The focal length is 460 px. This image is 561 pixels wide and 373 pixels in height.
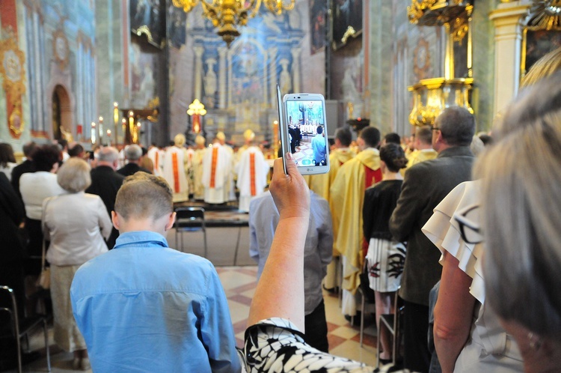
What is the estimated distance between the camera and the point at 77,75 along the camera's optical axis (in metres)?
14.4

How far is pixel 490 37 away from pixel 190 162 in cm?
858

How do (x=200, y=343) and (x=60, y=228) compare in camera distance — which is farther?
(x=60, y=228)

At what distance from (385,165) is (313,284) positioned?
4.61 feet

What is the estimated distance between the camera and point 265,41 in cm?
2484

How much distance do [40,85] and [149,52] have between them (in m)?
10.9

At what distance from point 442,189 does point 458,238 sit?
4.61ft

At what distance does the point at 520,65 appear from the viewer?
27.9 ft

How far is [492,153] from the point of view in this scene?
558 millimetres

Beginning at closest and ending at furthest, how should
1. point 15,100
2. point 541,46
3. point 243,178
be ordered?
1. point 541,46
2. point 15,100
3. point 243,178

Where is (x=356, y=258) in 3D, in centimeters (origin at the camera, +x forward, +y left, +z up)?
(464, -77, -72)

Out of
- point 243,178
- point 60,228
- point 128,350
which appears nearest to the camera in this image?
point 128,350

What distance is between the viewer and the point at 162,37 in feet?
74.5

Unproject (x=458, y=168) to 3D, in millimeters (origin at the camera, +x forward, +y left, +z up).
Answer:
(2654, -1027, 106)

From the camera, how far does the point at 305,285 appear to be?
2.81 meters

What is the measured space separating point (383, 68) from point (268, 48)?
979cm

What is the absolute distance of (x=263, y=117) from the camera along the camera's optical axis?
24.5 metres

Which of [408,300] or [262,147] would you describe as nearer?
[408,300]

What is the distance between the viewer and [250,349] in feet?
2.70

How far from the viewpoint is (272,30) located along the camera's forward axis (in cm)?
2494

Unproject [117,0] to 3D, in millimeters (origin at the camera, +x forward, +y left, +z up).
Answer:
(18062, 6402, 7314)

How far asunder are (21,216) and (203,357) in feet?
10.1
